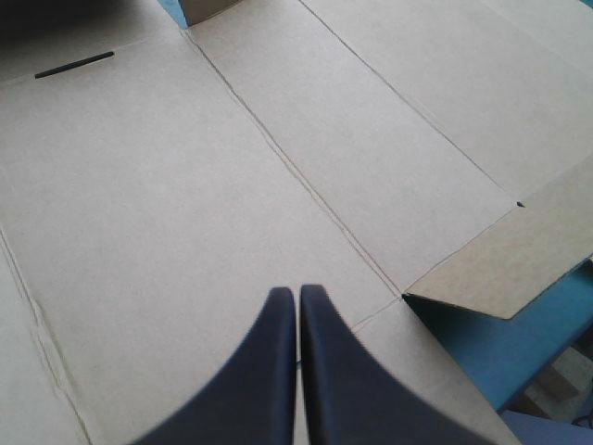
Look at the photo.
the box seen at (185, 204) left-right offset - 75 mm left
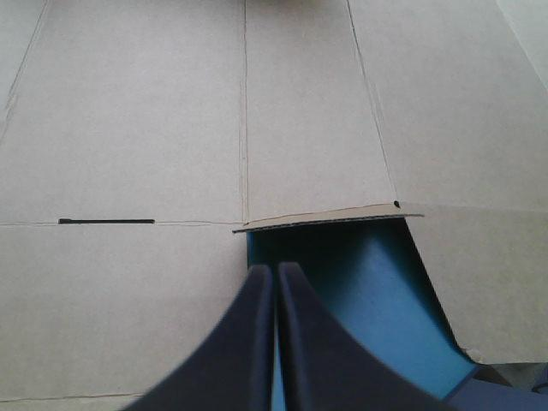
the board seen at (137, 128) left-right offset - 98 mm left
